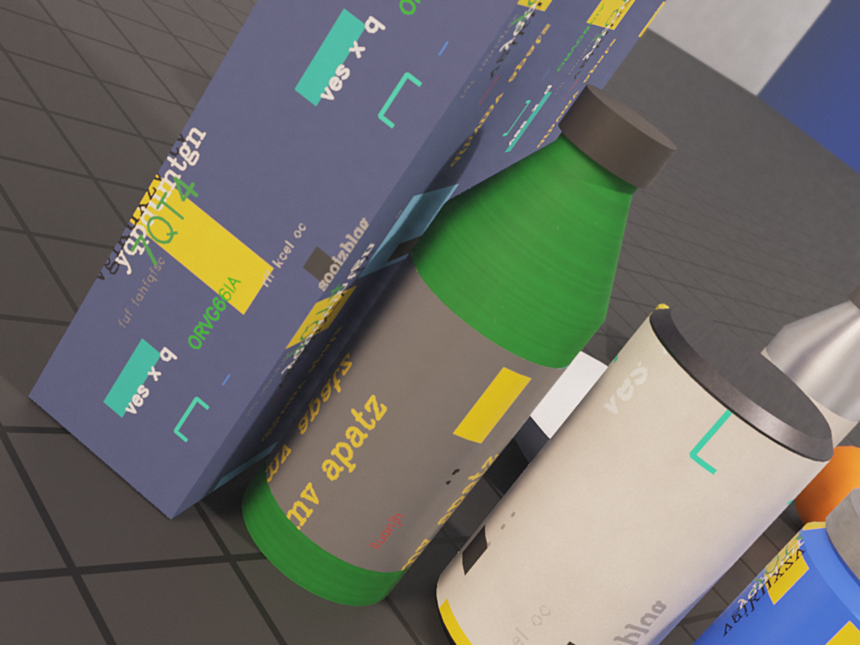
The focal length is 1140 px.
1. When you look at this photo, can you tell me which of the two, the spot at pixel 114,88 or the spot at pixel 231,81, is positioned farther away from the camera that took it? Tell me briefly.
The spot at pixel 114,88 sits farther back.
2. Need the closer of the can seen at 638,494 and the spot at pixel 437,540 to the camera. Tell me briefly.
the can seen at 638,494
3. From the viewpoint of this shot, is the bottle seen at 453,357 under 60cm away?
Yes.
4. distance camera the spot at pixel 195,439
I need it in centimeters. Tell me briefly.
About 31.9cm from the camera.
